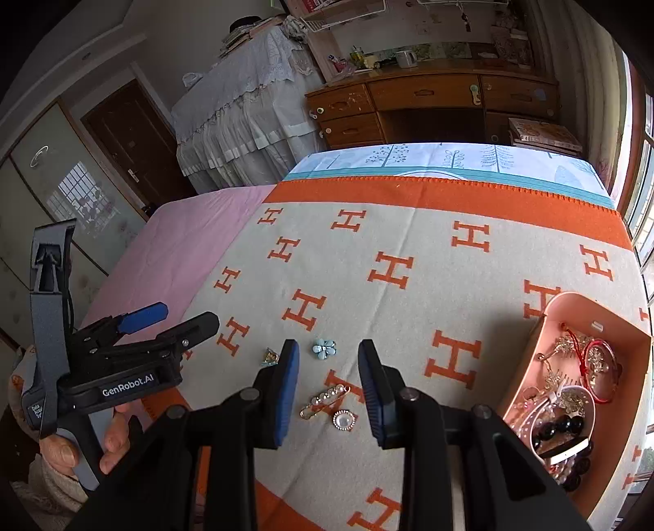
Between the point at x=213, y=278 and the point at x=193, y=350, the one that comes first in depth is the point at x=193, y=350.
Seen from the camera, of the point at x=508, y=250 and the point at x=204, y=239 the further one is the point at x=204, y=239.
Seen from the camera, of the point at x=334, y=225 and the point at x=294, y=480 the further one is the point at x=334, y=225.
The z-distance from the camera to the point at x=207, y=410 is 70 mm.
